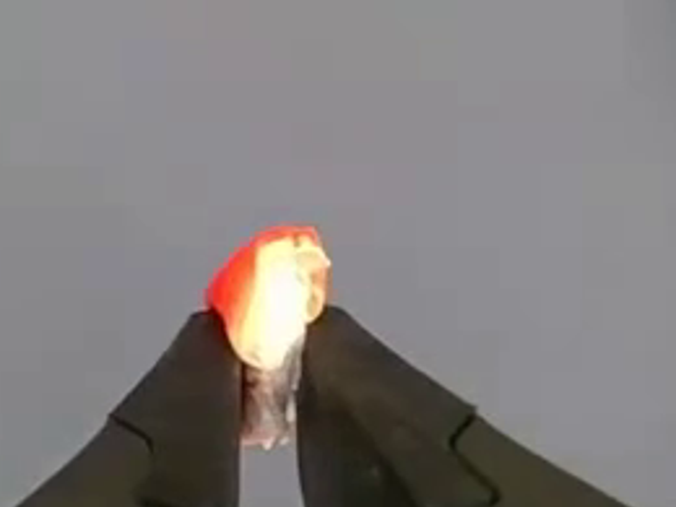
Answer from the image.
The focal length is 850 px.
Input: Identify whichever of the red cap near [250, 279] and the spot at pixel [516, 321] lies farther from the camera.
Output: The spot at pixel [516, 321].
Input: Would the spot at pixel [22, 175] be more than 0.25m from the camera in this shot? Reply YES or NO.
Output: NO.
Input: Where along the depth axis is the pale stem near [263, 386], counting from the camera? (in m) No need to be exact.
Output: 0.10m.
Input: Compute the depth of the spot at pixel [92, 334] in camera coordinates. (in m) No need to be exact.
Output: 0.17m.
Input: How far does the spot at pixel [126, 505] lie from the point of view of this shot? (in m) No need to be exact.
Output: 0.06m.
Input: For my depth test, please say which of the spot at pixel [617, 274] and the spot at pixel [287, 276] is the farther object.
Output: The spot at pixel [617, 274].
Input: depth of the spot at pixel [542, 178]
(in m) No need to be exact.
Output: 0.20m.
